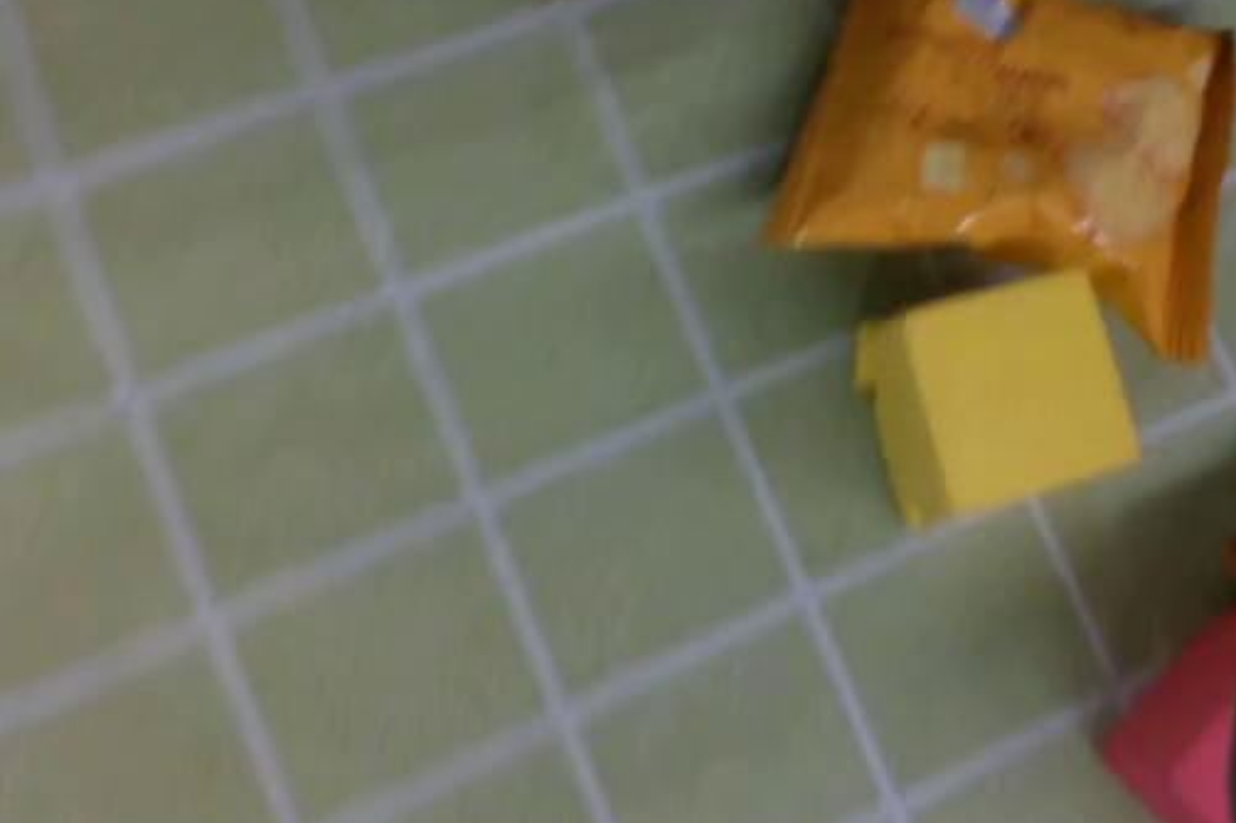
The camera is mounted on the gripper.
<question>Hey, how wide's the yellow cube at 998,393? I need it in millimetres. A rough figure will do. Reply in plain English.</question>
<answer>About 44 mm across.</answer>
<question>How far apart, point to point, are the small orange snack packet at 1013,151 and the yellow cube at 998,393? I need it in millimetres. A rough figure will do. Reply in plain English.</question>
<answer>Looks like 48 mm.</answer>
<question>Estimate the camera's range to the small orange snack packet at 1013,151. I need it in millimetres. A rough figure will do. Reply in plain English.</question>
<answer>Depth: 271 mm.</answer>
